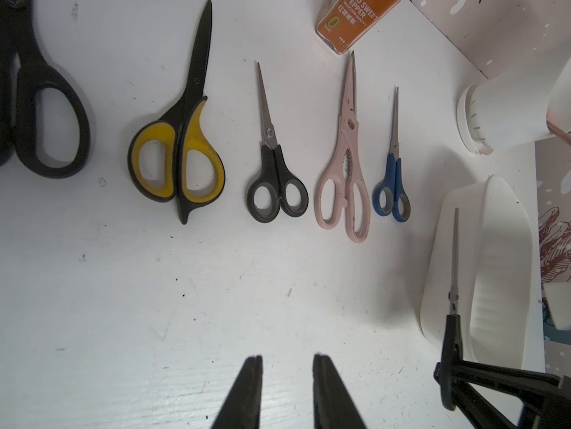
What's the move from fingertips to the box at (x=347, y=17), per gripper axis? Use a full sentence.
Answer:
Expressed in the hand's own frame, the displacement to the box at (x=347, y=17) is 5.9cm to the right, 14.3cm up and 25.2cm forward.
sideways move needed to align with the navy scissors at (x=390, y=186)? Use a full sentence.
Answer:
Lining my fingers up with the navy scissors at (x=390, y=186) takes a sideways move of 12.6cm to the right.
Range to the navy scissors at (x=390, y=186)? Use a full sentence.
Answer:
From where the picture was taken, the navy scissors at (x=390, y=186) is about 31.6cm away.
